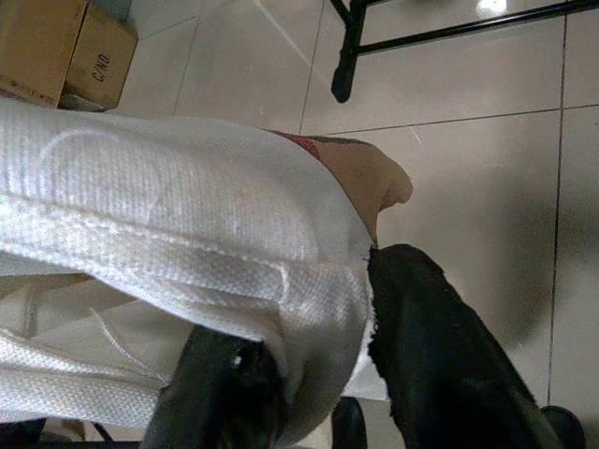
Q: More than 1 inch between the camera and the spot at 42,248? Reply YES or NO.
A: YES
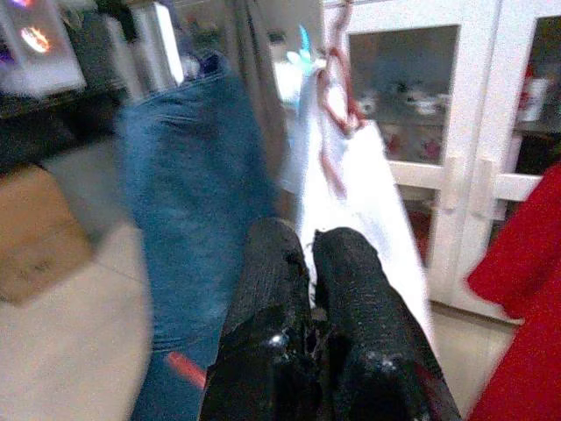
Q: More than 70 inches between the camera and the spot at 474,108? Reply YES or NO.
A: NO
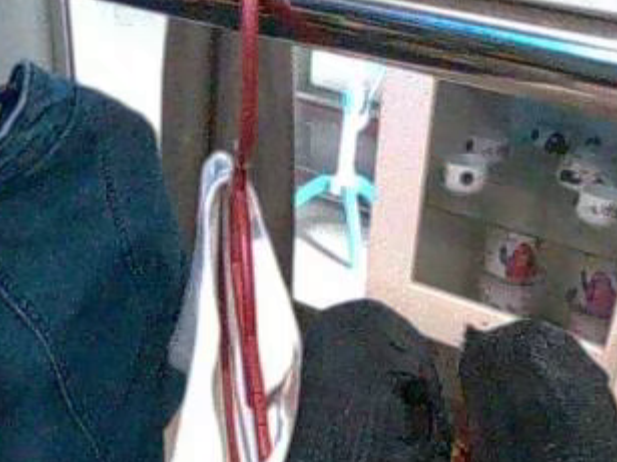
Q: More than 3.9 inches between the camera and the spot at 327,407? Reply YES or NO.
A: NO
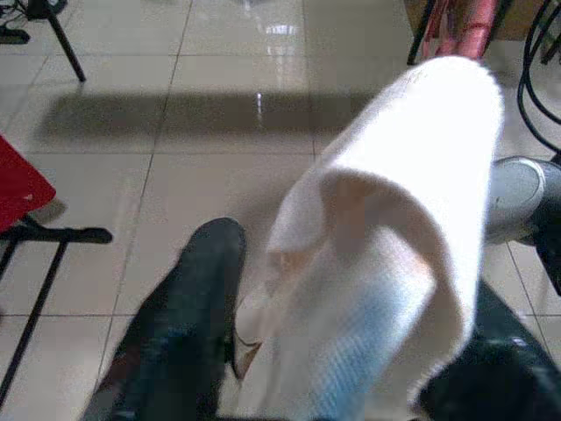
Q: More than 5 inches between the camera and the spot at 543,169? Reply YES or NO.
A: YES
